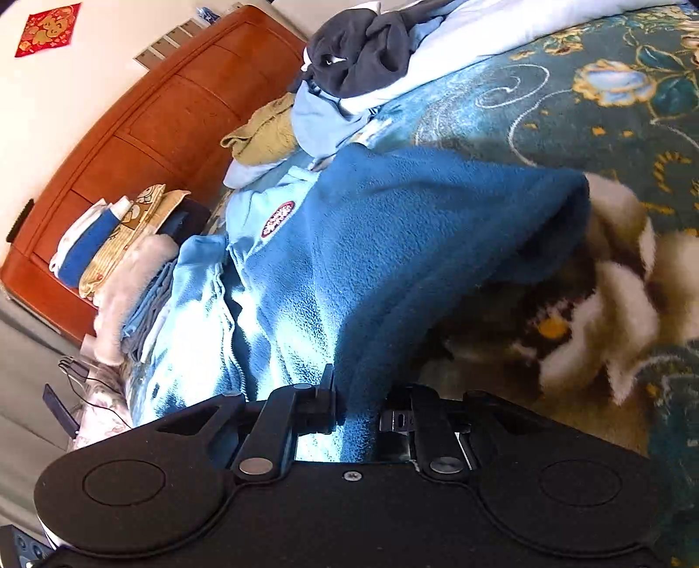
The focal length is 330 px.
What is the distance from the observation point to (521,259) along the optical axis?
10.8 centimetres

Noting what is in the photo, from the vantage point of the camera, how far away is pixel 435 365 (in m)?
0.143

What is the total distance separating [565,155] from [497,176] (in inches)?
2.71

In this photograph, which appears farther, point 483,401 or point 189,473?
point 483,401

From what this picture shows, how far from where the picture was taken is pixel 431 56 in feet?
1.059

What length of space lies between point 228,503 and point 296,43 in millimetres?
1891

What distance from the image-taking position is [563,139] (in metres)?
0.156

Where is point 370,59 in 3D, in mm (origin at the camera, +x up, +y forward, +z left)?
(311, 354, -20)

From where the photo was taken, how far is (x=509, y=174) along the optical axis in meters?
0.125

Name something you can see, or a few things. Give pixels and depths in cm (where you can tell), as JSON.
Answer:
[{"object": "wooden headboard", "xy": [131, 122], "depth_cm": 90.0}, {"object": "badge", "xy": [277, 219]}]

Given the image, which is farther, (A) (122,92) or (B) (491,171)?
(A) (122,92)

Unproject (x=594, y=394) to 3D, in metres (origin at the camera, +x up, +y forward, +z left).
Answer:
(-0.035, 0.087, -0.083)

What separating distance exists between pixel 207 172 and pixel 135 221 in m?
0.438

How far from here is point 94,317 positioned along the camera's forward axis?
0.843 meters

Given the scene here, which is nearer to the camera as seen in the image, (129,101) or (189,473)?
(189,473)

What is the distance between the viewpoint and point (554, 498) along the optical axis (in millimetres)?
41

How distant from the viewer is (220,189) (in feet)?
3.518

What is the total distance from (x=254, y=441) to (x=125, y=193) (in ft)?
3.969
